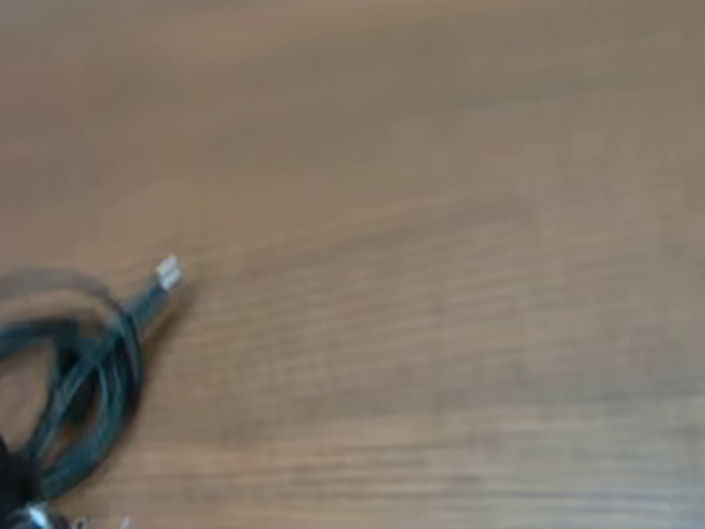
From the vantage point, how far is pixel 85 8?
2.144 ft

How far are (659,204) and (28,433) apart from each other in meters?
0.305

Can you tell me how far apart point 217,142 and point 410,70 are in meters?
0.122

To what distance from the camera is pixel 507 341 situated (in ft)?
1.103

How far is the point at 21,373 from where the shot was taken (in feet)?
1.377

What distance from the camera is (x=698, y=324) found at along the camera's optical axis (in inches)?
12.17

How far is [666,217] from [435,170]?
12.4cm

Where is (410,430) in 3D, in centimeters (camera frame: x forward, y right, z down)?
(32.4, 2.4, 6.7)

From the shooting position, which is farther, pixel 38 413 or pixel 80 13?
pixel 80 13

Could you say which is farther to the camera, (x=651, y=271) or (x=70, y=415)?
(x=70, y=415)

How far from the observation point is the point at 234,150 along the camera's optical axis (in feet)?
1.599

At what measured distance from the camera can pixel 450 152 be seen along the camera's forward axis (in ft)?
1.398

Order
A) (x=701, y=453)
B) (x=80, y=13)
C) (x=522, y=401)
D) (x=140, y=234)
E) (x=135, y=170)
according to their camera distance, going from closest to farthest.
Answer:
(x=701, y=453) → (x=522, y=401) → (x=140, y=234) → (x=135, y=170) → (x=80, y=13)

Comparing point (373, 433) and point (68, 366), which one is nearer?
point (373, 433)

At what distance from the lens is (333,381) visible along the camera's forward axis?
1.160 ft

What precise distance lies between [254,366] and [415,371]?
76mm

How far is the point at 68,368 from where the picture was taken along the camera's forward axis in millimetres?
389

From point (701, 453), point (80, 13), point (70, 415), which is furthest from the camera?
point (80, 13)

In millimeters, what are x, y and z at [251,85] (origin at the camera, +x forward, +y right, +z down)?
(529, -61, -113)

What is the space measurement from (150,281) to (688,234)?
26.8 centimetres

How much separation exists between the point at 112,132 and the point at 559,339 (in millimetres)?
335

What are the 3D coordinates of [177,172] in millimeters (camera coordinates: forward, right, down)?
(492, -98, -53)

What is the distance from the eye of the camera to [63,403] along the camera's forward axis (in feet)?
1.219
